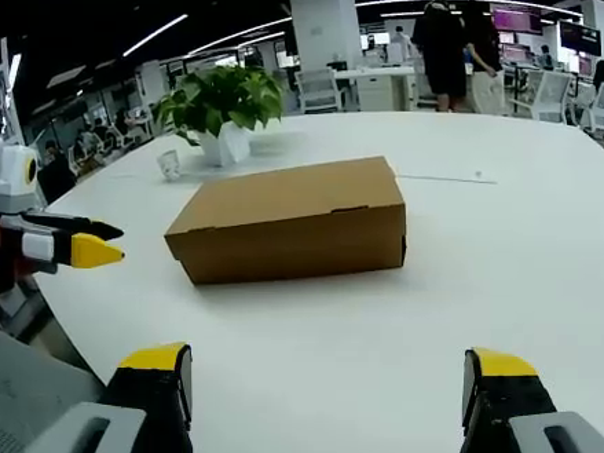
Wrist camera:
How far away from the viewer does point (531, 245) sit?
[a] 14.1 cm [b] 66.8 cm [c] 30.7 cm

c

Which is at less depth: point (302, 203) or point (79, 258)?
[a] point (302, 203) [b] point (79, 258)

b

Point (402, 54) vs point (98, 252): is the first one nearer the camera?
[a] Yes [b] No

b

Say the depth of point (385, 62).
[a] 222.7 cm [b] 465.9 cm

b

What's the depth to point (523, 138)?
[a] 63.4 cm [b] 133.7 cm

a

